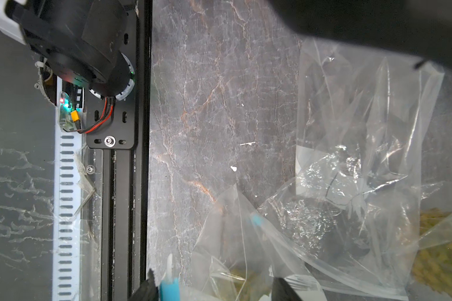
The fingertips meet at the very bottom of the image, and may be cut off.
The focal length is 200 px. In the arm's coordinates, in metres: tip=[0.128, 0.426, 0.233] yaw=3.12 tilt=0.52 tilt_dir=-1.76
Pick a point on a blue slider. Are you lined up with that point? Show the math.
Blue slider: pixel (169, 297)
Where the gripper would land: (203, 216)
Offset right in the image ≈ -0.022 m
Offset up in the image ≈ -0.004 m
Image right, in the arm's axes = (cos(yaw), sin(yaw)) = (cos(3.12), sin(3.12)) = (-1.000, 0.022)
Image up, in the arm's axes = (-sin(yaw), cos(yaw)) = (-0.022, -1.000)
Move = offset right * image right + offset up * image up = -0.022 * (-1.000, 0.022) + (-0.004) * (-0.022, -1.000) = (0.022, 0.004) m
Target = tip + move = (0.128, 0.426) + (0.022, 0.004) = (0.150, 0.430) m
Length of the move = sqrt(0.022^2 + 0.004^2) = 0.022 m
Lined up (within 0.02 m)? 0.022 >= 0.02, so no
